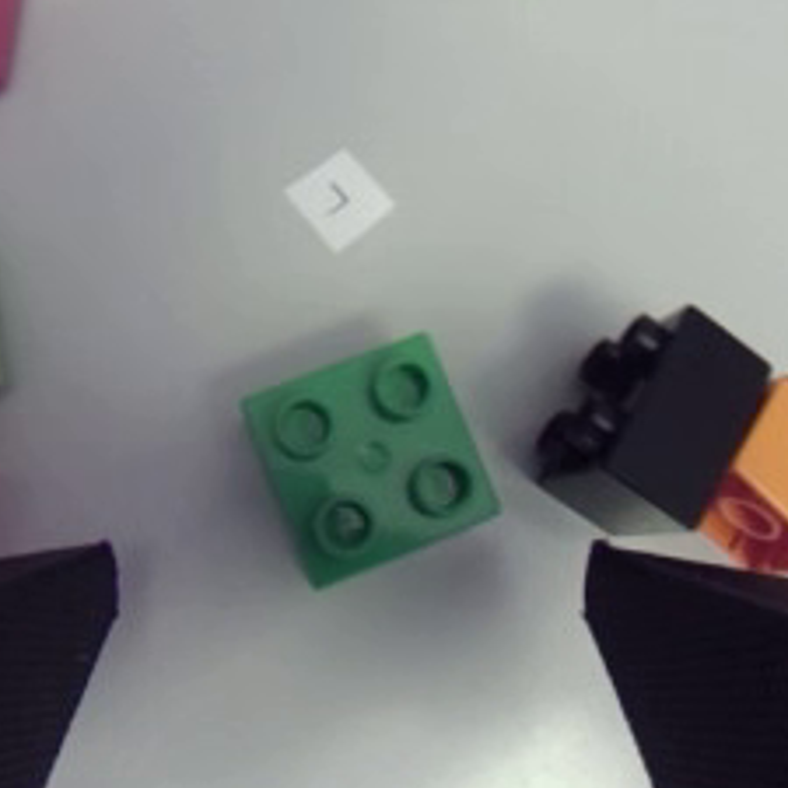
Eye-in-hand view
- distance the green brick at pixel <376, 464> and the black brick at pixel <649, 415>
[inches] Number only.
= 1.7
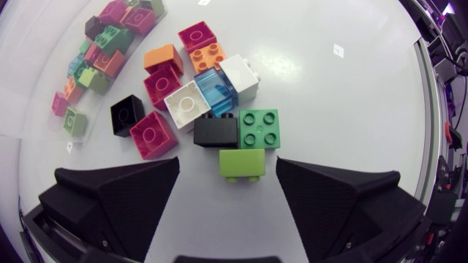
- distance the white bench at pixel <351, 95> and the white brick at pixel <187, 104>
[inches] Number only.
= 6.8
